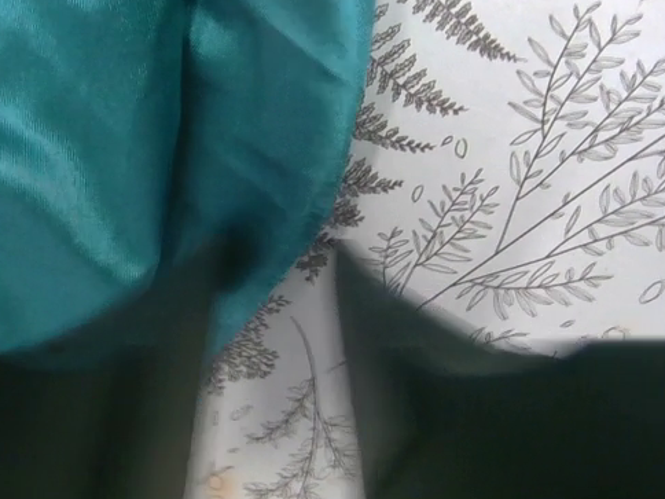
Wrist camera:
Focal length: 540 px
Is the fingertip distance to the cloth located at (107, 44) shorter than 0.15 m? yes
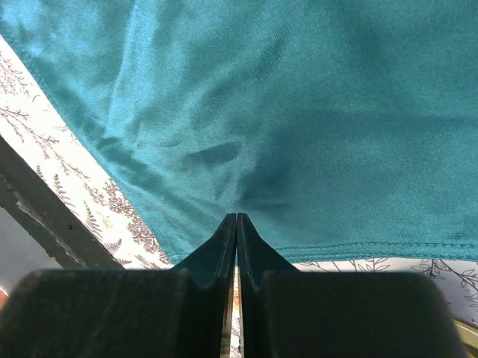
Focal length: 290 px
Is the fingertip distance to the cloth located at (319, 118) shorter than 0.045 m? no
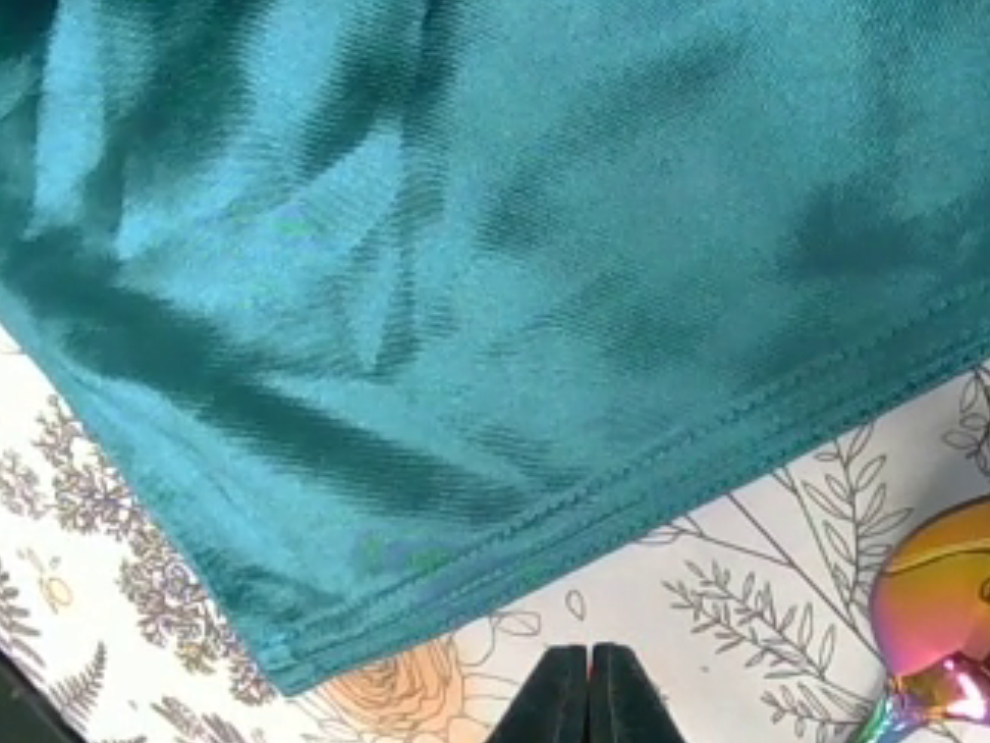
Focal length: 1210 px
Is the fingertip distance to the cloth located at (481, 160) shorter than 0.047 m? no
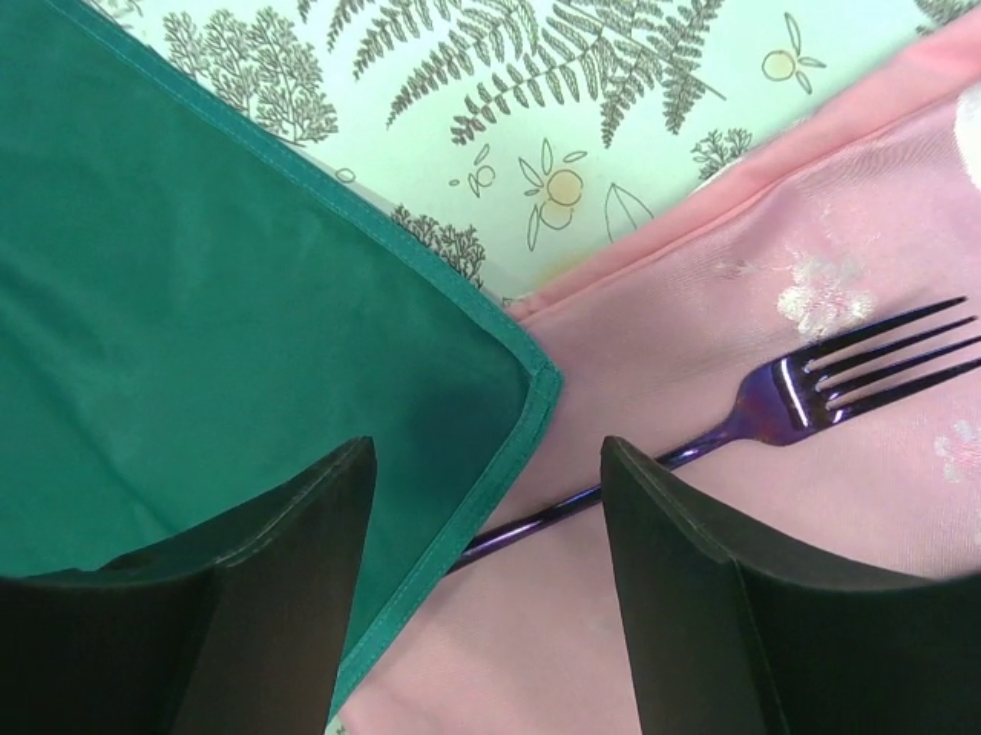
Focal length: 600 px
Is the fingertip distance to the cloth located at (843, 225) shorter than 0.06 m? no
